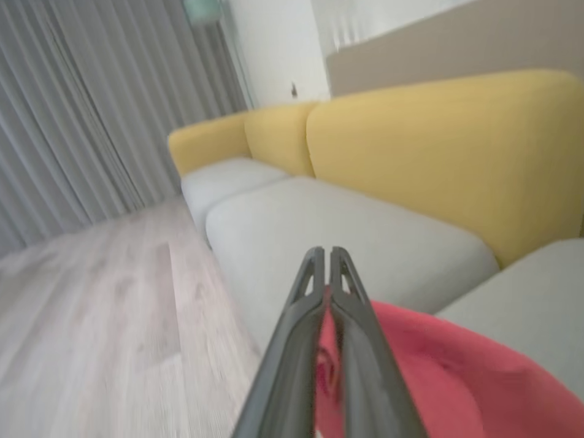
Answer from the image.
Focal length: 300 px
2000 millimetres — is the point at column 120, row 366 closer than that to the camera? yes
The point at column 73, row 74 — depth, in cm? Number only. 294.0
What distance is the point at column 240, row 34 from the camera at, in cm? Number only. 283.6
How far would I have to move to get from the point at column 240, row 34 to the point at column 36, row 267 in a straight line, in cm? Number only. 260.1
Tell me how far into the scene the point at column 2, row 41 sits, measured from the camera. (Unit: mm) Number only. 2700
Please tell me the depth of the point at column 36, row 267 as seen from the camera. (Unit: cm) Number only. 249.5
